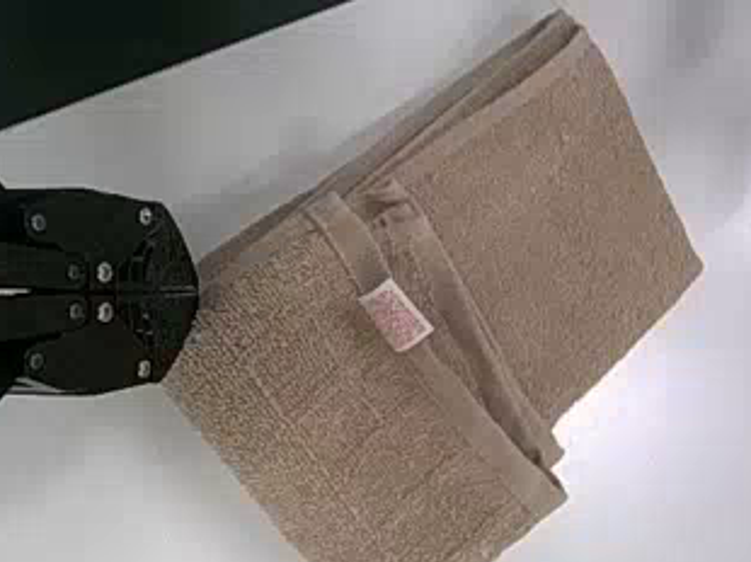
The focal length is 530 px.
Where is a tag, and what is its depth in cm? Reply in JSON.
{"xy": [398, 318], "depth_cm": 21.8}
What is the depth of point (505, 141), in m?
0.260
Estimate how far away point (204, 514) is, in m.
0.227
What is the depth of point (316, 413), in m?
0.220
